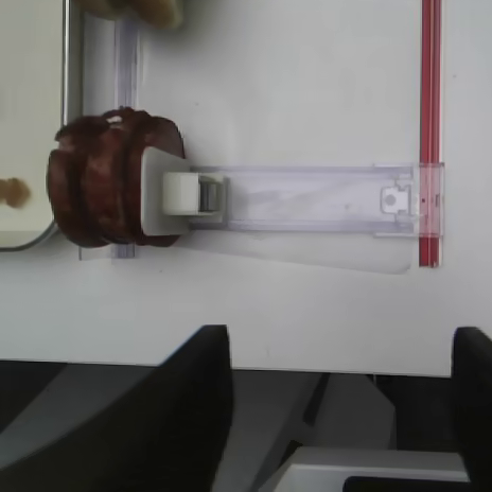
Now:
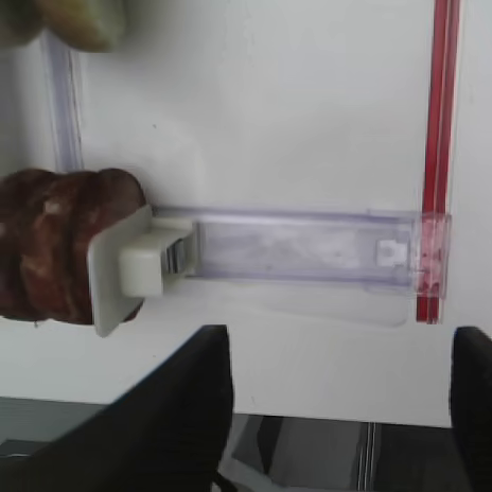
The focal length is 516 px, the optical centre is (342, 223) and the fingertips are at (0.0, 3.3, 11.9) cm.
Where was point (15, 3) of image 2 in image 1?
out of view
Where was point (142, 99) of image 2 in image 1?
[190, 80]
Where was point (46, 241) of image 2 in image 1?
[109, 145]
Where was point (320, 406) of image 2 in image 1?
[331, 358]
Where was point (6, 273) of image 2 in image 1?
[69, 179]
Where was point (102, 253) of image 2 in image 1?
[150, 170]
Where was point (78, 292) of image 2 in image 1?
[128, 196]
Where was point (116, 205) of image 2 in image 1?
[164, 140]
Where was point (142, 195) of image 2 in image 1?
[183, 149]
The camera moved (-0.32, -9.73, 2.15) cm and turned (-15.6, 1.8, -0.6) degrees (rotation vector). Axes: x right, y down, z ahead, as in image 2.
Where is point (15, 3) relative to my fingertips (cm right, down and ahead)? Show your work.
In image 1: out of view, so can't triangulate
Estimated depth ≈ 16.5 cm
Right of the camera = (x - centre x) · depth / focal length = (15 - 342) · 16.5 / 516 = -10.5 cm
Down from the camera = (y - centre y) · depth / focal length = (3 - 223) · 16.5 / 516 = -7.0 cm
From the fingertips = (right, down, depth) - fingertips = (-10.5, -7.0, 16.5) - (0.0, 3.3, 11.9) = (-10.5, -10.3, 4.6) cm
Between the fingers? no
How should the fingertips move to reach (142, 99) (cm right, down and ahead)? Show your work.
In image 1: (190, 80)
Lens distortion: small
With the camera's turn undone = (190, 80) rotated by (15.6, -1.8, 0.6) degrees = (154, -93)
Parallax in y = -93 - 99 = -192 px
Pixels from centre = -93 - 223 = -316 px
Depth = (focal length · move down - pixels from centre · move ahead) / parallax = (516 · (-9.73) - (-316) · 2.15) / (-192) = (-5020.68 - (-679.4)) / (-192) = -4341.28 / (-192) = 22.6 cm
Right of the camera = (x - centre x) · depth / focal length = (142 - 342) · 22.6 / 516 = -8.8 cm
Down from the camera = (y - centre y) · depth / focal length = (99 - 223) · 22.6 / 516 = -5.4 cm
From the fingertips = (right, down, depth) - fingertips = (-8.8, -5.4, 22.6) - (0.0, 3.3, 11.9) = (-8.8, -8.7, 10.7) cm
Between the fingers? no
